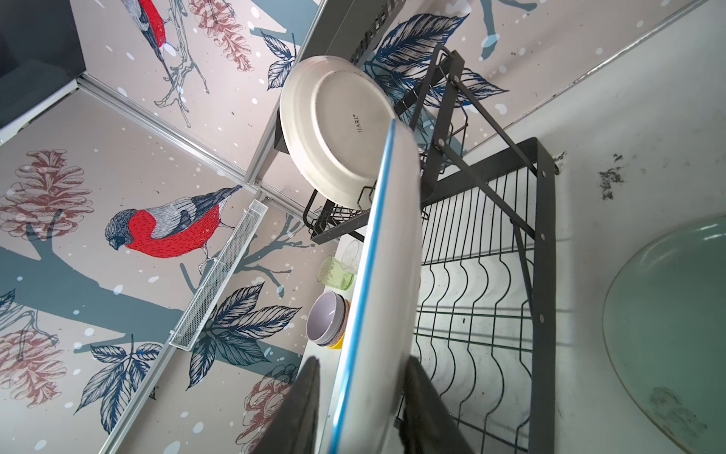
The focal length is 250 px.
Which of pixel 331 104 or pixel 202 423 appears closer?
pixel 331 104

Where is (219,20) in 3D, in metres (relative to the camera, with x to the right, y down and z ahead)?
(-0.321, -0.427, 0.574)

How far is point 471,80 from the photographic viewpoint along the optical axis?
0.535 metres

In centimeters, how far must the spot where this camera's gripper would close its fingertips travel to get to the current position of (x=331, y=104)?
27.9

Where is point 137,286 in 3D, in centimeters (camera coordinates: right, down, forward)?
(-62.5, 16.5, 70.9)

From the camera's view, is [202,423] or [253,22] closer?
[253,22]

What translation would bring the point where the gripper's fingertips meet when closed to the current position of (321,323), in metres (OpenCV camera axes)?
(-0.097, 0.178, 0.525)

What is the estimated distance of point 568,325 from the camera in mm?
297

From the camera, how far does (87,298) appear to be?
64.7cm

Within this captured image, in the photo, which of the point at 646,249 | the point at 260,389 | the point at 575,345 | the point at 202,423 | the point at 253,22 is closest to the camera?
the point at 646,249

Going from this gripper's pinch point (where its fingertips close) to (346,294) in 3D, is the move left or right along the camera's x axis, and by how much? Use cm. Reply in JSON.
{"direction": "left", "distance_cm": 4.6}

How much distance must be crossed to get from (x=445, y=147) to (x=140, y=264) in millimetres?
877

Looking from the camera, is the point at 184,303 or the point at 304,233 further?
the point at 304,233

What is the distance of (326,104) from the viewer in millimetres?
297

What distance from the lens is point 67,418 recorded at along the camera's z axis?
57.4 cm

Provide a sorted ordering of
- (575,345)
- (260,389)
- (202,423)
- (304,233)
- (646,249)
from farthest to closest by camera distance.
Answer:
1. (304,233)
2. (260,389)
3. (202,423)
4. (575,345)
5. (646,249)

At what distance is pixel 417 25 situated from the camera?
19.21 inches

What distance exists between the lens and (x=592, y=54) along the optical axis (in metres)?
0.445

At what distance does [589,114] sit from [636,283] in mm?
277

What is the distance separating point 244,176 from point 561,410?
99.2cm

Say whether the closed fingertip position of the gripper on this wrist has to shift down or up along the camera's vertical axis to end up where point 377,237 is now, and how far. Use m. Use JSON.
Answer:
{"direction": "up", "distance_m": 0.046}

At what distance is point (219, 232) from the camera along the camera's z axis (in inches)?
34.18

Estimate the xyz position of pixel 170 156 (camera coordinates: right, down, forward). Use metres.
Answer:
(-0.642, -0.211, 0.854)

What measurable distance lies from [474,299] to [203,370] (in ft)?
2.535

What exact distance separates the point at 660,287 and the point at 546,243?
98 millimetres

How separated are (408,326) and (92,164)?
40.93 inches

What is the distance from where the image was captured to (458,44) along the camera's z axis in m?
0.493
